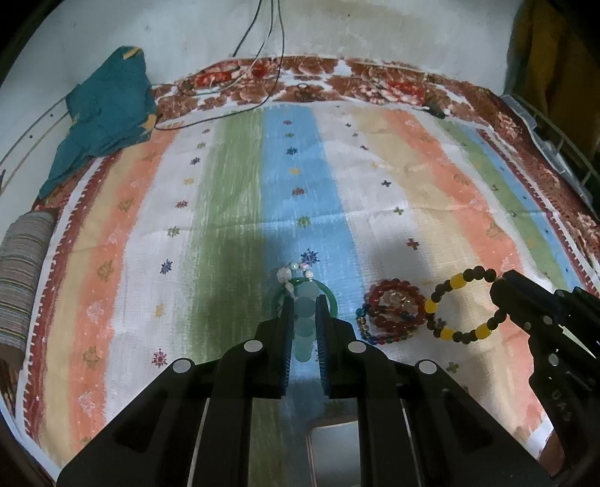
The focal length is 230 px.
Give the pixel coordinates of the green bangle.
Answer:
[331, 298]

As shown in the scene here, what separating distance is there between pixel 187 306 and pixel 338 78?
0.781 meters

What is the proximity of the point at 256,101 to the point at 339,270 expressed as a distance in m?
0.546

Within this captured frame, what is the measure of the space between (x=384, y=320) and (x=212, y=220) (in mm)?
260

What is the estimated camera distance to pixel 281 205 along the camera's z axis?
0.329 m

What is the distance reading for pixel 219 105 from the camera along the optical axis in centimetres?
53.9

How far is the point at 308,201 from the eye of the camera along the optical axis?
1.091 ft

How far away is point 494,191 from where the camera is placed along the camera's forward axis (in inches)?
15.03

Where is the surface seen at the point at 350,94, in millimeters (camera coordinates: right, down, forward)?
(139, -465, 579)

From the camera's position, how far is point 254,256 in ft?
0.926

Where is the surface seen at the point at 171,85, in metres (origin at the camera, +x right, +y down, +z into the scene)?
(-0.493, -0.599, 0.590)

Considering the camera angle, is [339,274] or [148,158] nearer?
[339,274]

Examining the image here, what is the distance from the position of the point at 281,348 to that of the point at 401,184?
1.179 feet

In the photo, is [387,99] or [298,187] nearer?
[298,187]

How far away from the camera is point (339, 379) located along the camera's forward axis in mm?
64

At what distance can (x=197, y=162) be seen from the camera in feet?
1.270

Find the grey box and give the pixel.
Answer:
(333, 460)

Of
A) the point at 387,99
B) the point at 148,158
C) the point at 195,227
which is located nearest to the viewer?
the point at 195,227

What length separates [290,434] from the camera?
16.7 centimetres
